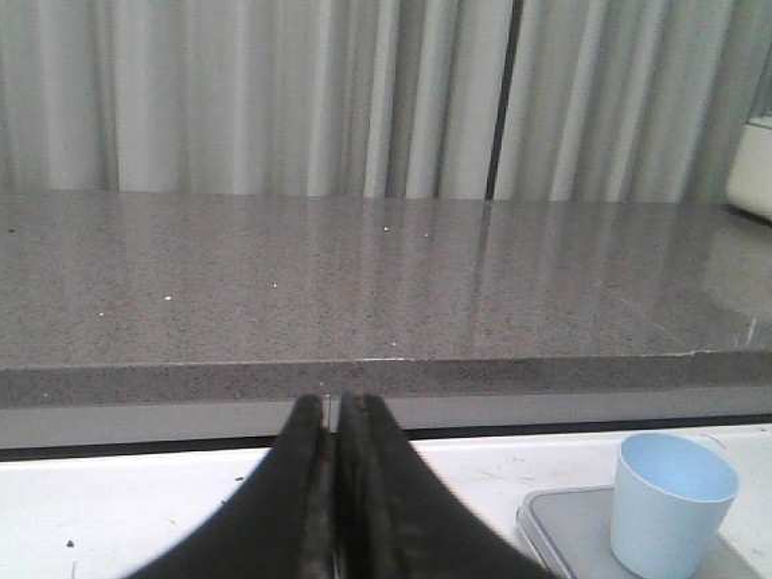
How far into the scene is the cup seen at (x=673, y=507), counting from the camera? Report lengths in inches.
16.9 in
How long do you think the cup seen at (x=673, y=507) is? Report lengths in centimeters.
10.2 cm
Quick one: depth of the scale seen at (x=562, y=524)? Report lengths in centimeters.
51.2 cm
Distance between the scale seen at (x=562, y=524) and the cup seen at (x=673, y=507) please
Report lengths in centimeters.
10.2 cm
